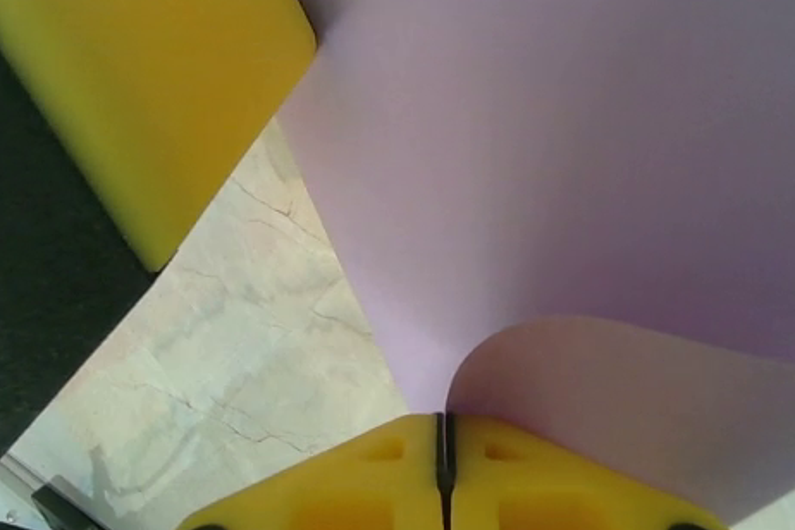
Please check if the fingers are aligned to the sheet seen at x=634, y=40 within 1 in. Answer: No
